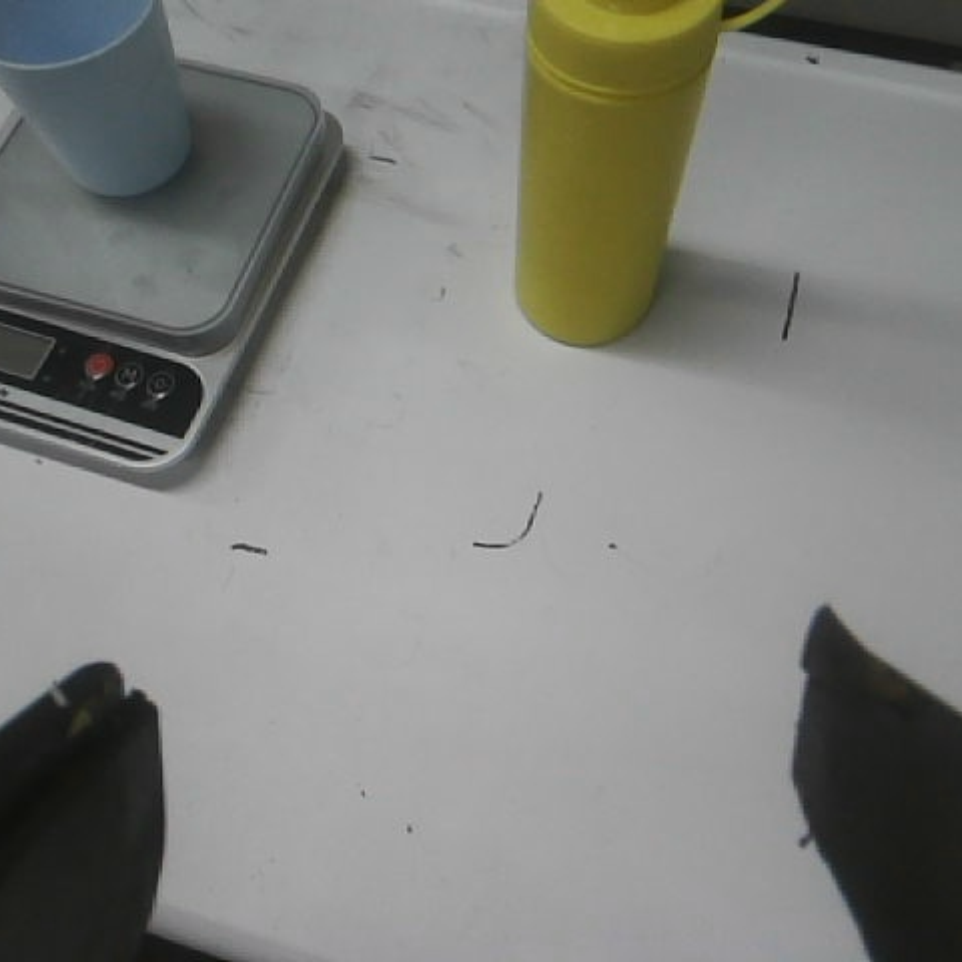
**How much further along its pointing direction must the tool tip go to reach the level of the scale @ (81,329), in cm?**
32.4 centimetres

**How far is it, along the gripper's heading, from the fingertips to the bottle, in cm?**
23.5 centimetres

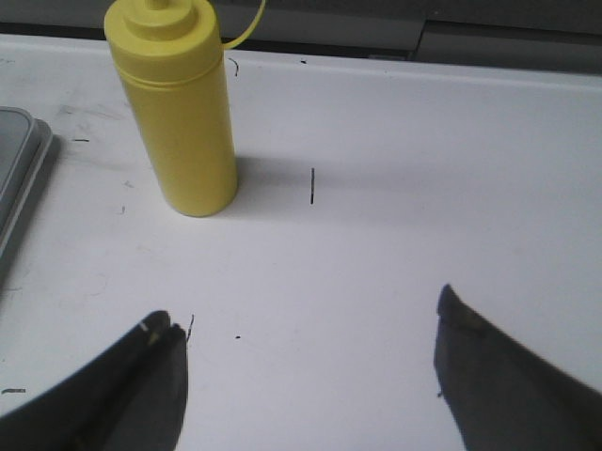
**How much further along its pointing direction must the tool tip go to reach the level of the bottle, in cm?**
15.7 centimetres

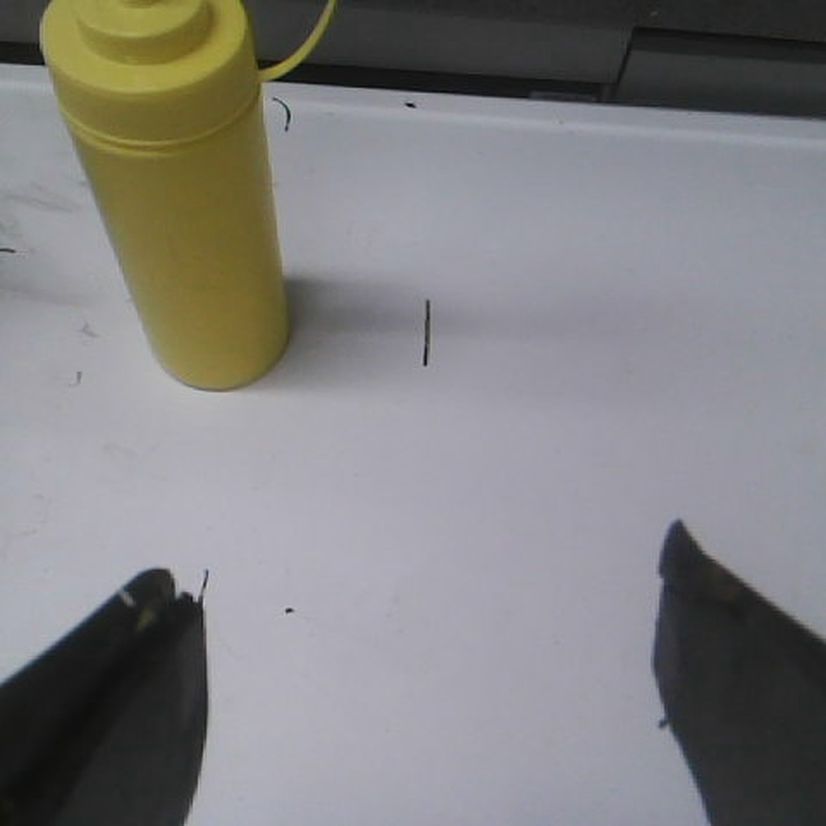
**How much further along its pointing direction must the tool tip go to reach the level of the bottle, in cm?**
15.7 centimetres

